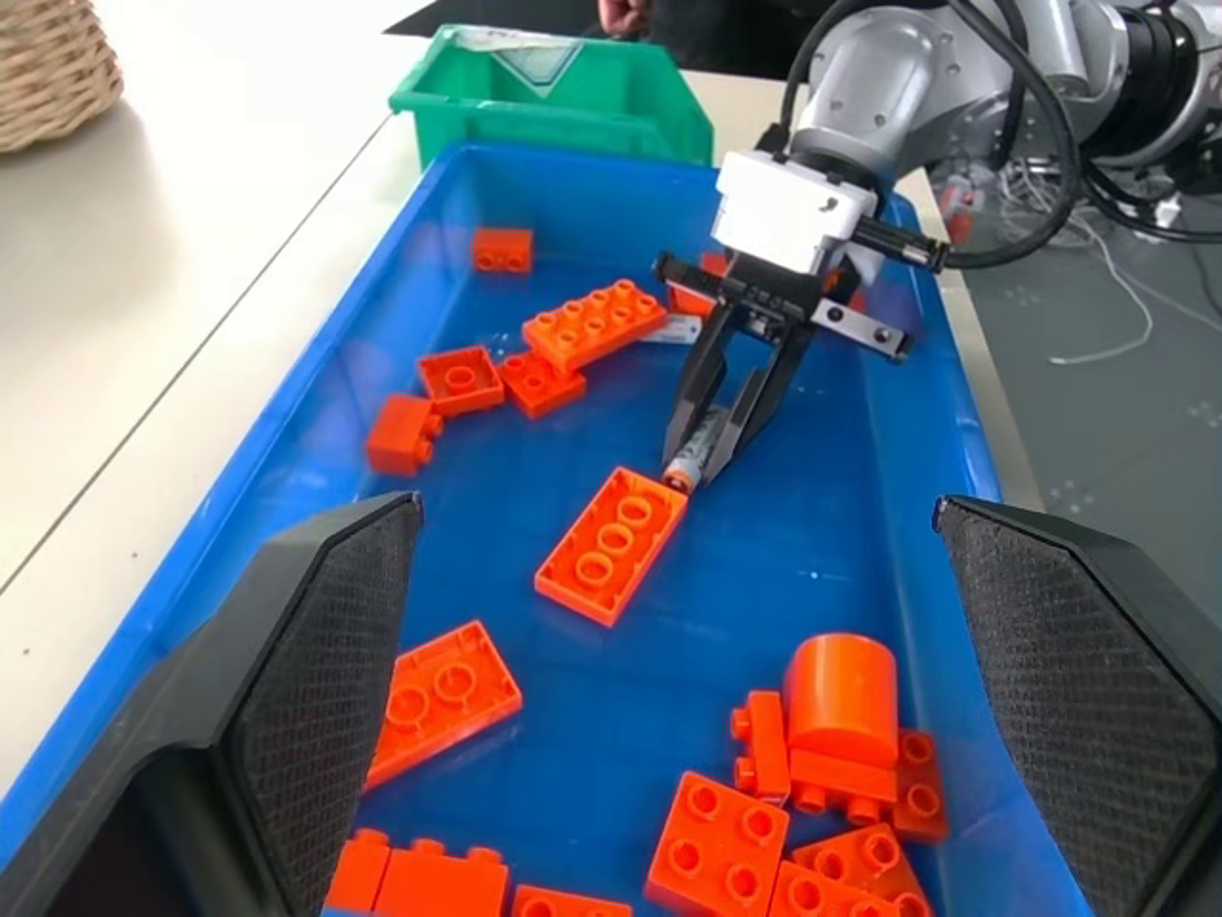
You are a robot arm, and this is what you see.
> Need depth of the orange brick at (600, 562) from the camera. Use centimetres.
25 cm
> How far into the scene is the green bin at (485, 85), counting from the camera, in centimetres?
47 cm
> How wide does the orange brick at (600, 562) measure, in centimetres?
3 cm
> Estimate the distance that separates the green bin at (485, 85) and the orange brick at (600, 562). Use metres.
0.35 m
